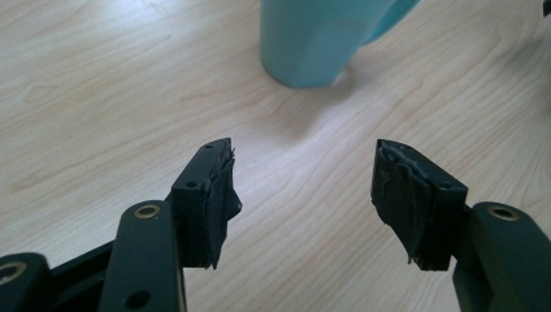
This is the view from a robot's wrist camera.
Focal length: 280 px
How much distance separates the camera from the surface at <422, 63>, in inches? 10.5
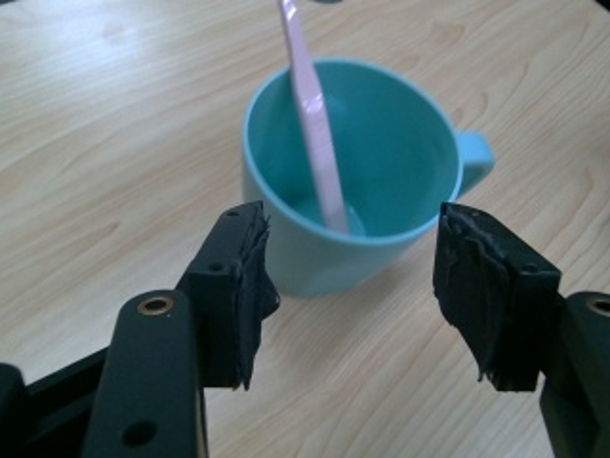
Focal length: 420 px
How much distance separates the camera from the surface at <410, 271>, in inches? 9.9
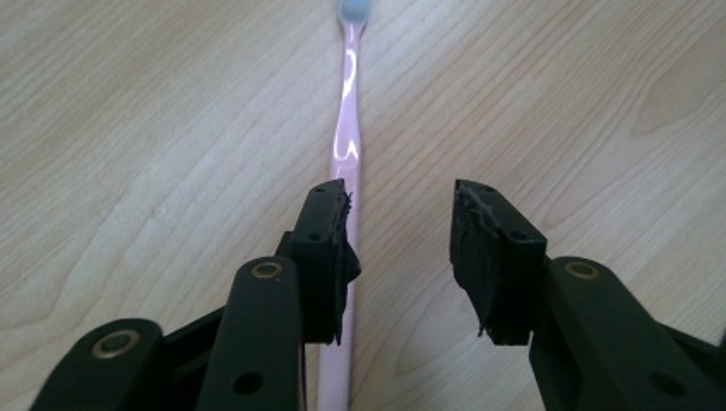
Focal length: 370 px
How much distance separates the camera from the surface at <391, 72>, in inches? 6.0
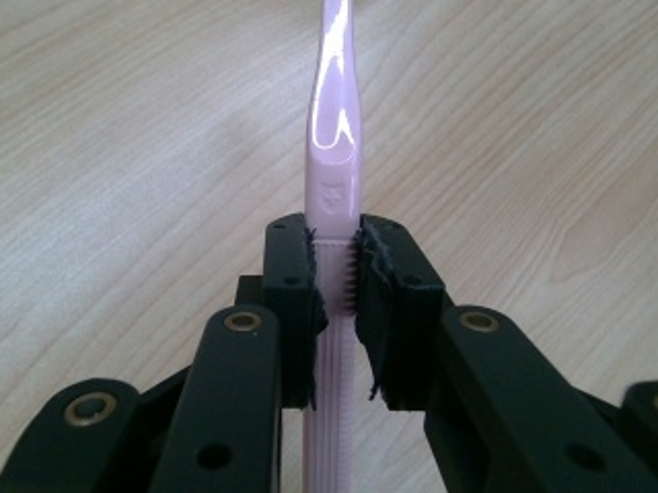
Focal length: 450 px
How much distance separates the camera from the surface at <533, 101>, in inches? 8.5
